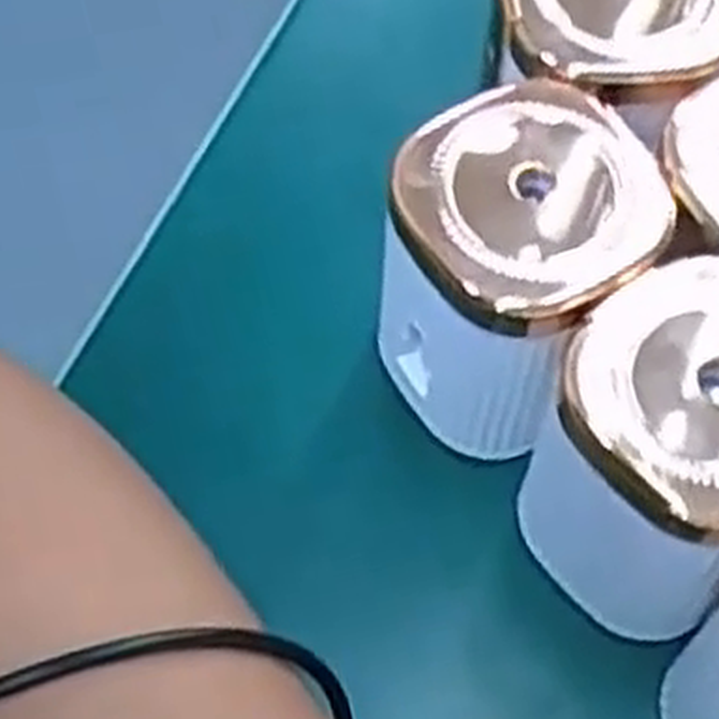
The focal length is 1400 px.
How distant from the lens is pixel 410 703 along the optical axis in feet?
1.085

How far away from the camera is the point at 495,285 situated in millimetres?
285

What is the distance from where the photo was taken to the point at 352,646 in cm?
33.4

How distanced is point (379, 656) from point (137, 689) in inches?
3.49

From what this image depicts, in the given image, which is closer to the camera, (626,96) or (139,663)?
(139,663)

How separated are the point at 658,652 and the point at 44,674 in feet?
0.464

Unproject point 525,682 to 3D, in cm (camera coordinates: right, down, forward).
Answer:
(3.9, 7.7, 32.7)

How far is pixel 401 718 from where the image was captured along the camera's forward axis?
331 millimetres

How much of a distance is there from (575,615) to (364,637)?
5.1 cm

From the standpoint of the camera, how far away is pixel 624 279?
0.286 metres

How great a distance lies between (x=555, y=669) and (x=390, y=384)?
8.1 centimetres

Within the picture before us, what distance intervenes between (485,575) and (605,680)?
0.037m

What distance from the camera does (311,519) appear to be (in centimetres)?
33.8

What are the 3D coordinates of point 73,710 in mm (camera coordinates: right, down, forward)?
(-52, 65, 257)

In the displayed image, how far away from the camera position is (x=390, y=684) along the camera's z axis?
0.332 meters

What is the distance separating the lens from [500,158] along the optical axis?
0.299 meters

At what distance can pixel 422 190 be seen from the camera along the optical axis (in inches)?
11.63

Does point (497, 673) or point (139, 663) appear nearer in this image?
point (139, 663)

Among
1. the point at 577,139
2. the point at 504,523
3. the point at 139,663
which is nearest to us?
the point at 139,663

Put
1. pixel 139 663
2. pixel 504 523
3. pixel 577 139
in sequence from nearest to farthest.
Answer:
1. pixel 139 663
2. pixel 577 139
3. pixel 504 523

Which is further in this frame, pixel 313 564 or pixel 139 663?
pixel 313 564

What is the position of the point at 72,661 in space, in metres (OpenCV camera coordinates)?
(-0.053, 0.056, 0.258)

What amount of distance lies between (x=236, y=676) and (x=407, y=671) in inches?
3.13
